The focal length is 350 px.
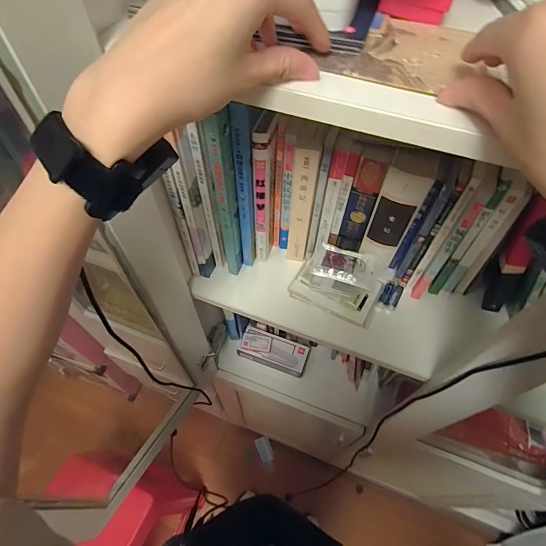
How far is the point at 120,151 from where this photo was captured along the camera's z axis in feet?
0.58

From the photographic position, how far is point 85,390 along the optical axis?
1447 mm

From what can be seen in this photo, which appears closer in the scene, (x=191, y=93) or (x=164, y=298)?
(x=191, y=93)

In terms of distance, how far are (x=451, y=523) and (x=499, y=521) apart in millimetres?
186

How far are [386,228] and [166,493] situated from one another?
99.0 centimetres

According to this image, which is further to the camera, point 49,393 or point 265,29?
point 49,393

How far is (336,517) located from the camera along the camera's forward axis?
1.32 meters

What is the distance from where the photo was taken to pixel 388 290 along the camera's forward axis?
566 mm

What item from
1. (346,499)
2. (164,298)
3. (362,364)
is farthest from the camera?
(346,499)

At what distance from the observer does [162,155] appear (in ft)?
0.76

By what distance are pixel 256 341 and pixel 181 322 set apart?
30.6 cm

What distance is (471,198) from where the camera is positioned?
405 millimetres

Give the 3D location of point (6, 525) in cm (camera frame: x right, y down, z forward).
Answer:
(-16.2, 15.4, 21.5)

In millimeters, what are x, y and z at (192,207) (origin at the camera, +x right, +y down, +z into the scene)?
(-103, -84, 452)

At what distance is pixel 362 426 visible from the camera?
2.734 feet

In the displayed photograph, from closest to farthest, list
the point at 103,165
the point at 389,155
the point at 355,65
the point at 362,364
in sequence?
the point at 103,165 < the point at 355,65 < the point at 389,155 < the point at 362,364

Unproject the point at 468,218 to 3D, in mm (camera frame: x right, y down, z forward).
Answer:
(228, -64, 413)

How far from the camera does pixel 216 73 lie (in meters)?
0.19

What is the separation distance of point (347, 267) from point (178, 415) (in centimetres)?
50.6

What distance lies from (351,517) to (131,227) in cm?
142.0

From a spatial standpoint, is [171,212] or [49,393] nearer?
[171,212]

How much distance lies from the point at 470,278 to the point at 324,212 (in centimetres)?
24.0

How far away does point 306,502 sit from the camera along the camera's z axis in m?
1.33
